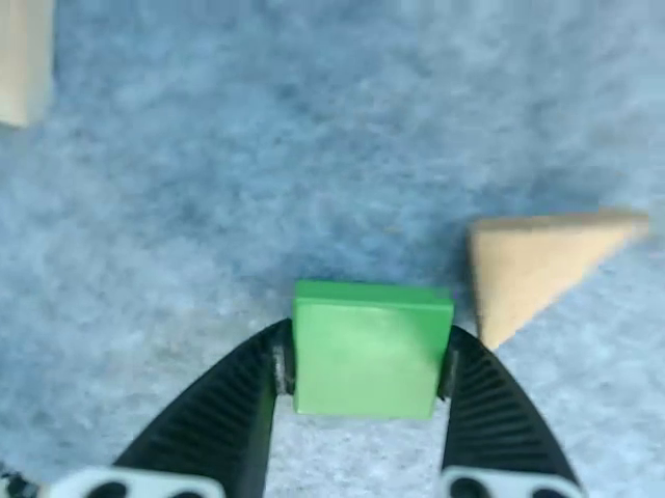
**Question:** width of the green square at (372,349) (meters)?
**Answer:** 0.04

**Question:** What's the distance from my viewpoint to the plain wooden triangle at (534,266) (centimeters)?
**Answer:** 11

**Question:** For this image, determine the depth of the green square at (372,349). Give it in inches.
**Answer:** 4

